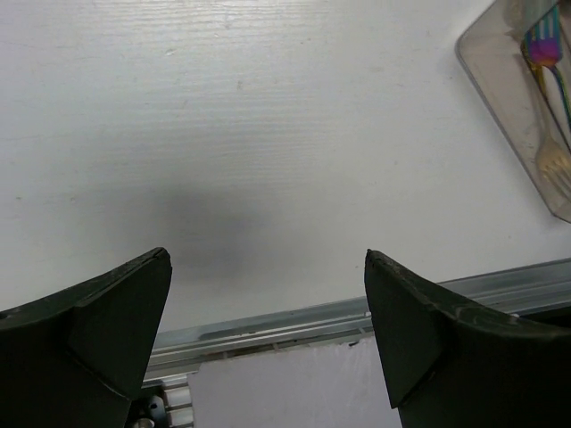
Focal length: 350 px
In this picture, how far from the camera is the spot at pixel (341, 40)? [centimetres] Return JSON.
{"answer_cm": 24.5}
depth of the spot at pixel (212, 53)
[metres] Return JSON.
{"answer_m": 0.230}
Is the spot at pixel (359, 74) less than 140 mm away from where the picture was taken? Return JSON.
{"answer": false}
